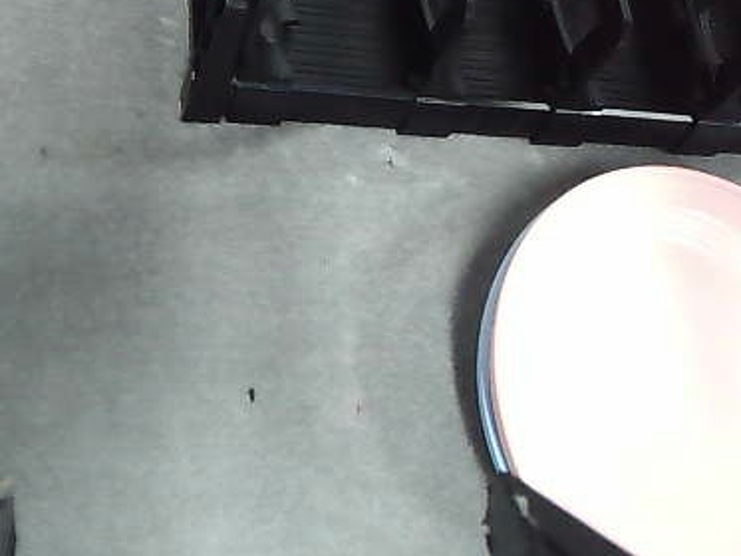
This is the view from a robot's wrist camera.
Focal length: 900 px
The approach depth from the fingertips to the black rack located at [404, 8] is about 31.9 cm.
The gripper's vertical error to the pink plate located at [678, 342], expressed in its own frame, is 8.9 cm down.
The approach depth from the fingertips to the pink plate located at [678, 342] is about 25.7 cm.
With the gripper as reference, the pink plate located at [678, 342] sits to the right.
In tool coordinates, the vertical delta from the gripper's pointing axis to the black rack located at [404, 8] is 4.7 cm up.
